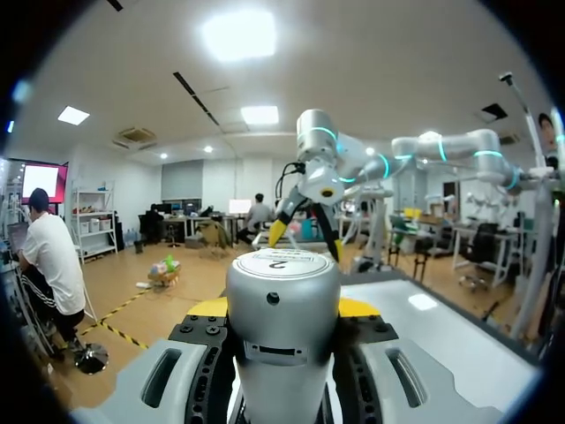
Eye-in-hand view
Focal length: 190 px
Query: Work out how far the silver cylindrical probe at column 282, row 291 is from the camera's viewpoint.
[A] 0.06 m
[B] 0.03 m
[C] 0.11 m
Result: A
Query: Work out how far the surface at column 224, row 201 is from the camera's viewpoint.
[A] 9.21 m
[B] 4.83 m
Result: B
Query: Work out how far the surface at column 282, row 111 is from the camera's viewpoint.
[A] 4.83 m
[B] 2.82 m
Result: B
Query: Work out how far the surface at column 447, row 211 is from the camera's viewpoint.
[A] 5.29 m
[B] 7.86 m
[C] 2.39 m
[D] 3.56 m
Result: D
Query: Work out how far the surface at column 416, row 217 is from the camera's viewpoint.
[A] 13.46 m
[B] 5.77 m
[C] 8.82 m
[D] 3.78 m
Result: D
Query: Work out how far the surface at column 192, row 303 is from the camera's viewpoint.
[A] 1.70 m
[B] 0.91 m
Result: A
